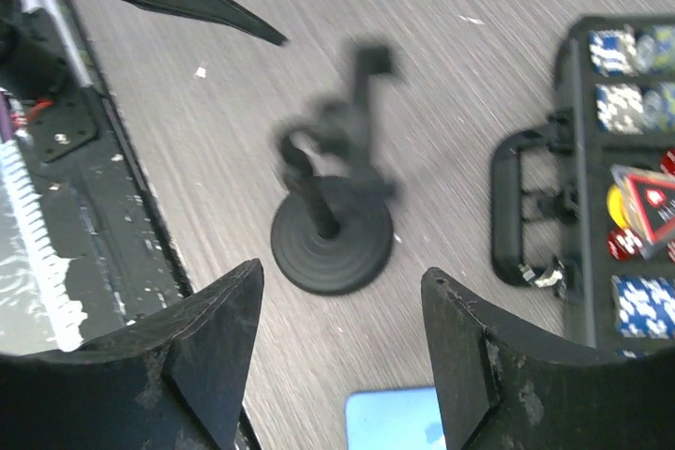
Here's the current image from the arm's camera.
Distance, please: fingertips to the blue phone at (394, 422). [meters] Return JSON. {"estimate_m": 0.237}
